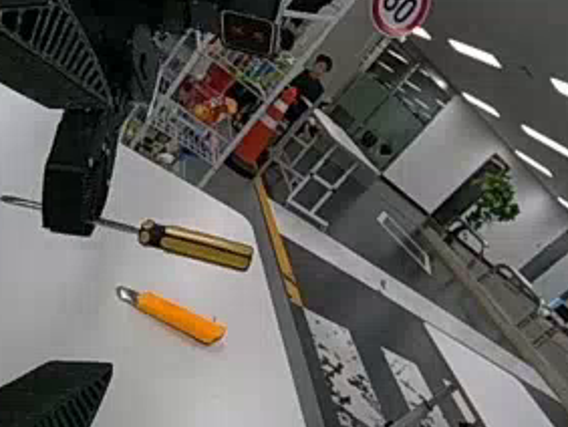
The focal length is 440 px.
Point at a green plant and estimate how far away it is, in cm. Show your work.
Location: (498, 208)
Endpoints: (484, 176), (493, 220)
Span in the image = sqrt((493 - 484)**2 + (220 - 176)**2) = 45 px
Actual span ~ 73.2 cm
Depth = focal length * actual span / span in the image = 440 * 73.2 / 45 = 715.7 cm
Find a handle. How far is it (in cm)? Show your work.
Location: (204, 329)
Endpoints: (138, 300), (221, 337)
Span in the image = sqrt((221 - 138)**2 + (337 - 300)**2) = 91 px
Actual span ~ 11.7 cm
Depth = focal length * actual span / span in the image = 440 * 11.7 / 91 = 56.6 cm
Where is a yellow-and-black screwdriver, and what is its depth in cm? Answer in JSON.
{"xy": [186, 242], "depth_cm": 30.3}
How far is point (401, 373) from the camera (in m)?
2.830
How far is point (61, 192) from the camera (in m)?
0.282
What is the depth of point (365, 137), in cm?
713.1
